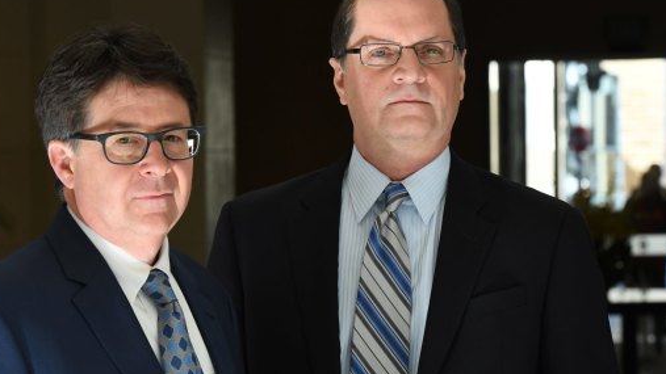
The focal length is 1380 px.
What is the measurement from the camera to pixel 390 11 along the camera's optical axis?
2353 mm

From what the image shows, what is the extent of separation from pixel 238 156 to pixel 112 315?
8.26 metres

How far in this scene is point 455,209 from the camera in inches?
93.3

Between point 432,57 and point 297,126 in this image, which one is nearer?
point 432,57

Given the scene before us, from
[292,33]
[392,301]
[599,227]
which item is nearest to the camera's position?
[392,301]

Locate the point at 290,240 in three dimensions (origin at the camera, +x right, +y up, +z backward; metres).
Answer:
(-0.07, -0.09, -2.44)

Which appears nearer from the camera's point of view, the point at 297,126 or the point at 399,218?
the point at 399,218

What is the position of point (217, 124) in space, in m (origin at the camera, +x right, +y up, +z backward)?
(-0.62, 0.34, -7.45)

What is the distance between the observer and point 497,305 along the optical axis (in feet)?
7.62

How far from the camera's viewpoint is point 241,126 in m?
10.1

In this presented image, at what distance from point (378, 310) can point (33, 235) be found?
487cm

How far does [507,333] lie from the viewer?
90.8 inches

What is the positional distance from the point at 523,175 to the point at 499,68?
89cm

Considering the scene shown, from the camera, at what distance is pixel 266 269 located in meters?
2.45

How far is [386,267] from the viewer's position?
2319 millimetres

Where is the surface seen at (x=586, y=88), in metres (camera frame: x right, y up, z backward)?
(2.40, 0.93, -13.11)

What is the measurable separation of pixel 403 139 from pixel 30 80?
483cm

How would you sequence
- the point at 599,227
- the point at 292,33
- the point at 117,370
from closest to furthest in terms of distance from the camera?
the point at 117,370 < the point at 599,227 < the point at 292,33

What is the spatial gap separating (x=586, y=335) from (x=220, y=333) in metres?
0.64

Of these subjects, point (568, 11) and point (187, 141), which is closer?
point (187, 141)

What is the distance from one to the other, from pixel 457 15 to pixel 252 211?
508 mm

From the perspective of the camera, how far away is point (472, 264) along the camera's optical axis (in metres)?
2.33

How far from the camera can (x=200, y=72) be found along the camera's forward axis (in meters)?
7.01
